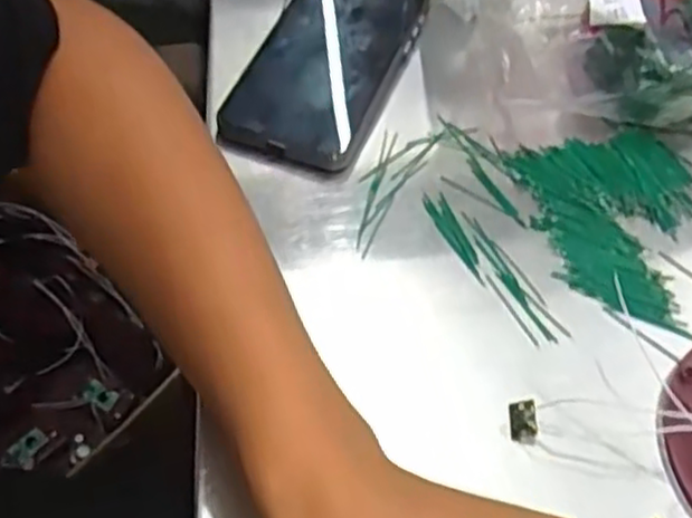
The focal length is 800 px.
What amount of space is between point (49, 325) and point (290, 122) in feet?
1.800

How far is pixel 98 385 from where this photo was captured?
0.880 m

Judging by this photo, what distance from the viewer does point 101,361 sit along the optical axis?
2.896ft

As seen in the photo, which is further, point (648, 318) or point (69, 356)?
point (69, 356)

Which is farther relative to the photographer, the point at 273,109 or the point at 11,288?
the point at 11,288

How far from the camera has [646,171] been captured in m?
0.439

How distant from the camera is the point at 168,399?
710mm

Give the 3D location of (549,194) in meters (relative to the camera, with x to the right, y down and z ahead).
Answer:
(0.110, -0.035, 0.430)

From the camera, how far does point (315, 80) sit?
446 millimetres

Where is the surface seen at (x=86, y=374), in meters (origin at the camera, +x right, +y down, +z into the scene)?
(-0.279, 0.124, 0.878)

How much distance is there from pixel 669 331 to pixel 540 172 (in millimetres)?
109

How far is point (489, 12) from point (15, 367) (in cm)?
63.3

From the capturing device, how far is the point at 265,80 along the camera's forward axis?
1.510 ft

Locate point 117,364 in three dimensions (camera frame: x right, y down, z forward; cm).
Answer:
(-24.8, 11.4, 88.5)

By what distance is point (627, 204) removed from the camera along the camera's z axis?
0.426 m

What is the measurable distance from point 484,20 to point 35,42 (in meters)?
0.295

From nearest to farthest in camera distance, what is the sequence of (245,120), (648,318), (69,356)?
(648,318) → (245,120) → (69,356)

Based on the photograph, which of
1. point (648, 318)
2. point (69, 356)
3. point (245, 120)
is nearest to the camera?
point (648, 318)

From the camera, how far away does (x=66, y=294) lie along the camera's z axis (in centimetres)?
88.6

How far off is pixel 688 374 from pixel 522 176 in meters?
0.134

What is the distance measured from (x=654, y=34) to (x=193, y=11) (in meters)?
0.572

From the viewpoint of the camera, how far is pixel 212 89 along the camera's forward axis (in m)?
0.453

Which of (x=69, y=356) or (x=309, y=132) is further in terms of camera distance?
(x=69, y=356)
